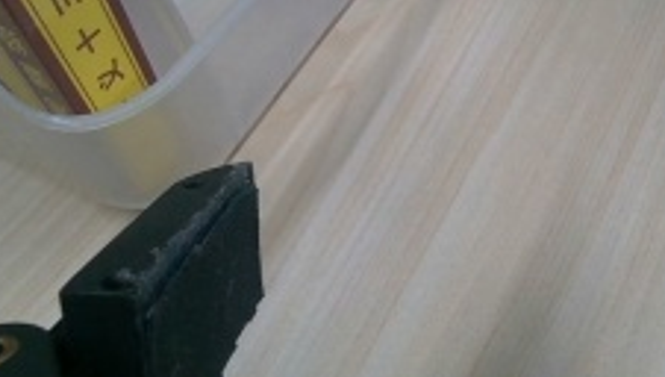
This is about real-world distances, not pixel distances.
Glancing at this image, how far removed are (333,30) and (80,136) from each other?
0.330ft

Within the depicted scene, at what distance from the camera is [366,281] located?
0.17 metres

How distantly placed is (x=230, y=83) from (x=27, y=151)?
0.168ft

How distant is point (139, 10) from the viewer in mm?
155

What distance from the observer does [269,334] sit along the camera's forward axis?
166mm

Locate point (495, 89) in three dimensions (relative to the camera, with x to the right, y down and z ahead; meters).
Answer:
(0.052, -0.031, 0.195)

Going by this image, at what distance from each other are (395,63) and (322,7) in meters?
0.03

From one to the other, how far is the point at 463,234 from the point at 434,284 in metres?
0.02

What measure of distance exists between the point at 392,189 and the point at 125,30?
7.9 centimetres

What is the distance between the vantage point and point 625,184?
0.17 m

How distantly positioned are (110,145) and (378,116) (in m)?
0.08

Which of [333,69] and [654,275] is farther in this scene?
[333,69]

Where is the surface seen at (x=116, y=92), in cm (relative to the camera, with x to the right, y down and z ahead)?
(-5.0, -2.3, 16.1)

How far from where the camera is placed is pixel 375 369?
157 mm

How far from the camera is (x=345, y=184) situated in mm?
185

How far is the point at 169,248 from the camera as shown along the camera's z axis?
7.4 centimetres

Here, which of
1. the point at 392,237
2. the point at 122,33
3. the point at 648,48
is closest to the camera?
the point at 122,33

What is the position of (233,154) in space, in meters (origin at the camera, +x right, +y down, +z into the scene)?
(-0.028, -0.010, 0.196)

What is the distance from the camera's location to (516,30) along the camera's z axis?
8.14 inches

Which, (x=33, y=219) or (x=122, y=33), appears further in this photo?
(x=33, y=219)

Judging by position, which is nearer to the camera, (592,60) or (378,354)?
(378,354)

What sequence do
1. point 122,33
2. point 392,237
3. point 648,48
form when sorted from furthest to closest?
point 648,48 → point 392,237 → point 122,33

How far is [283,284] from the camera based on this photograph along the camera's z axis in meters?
0.17
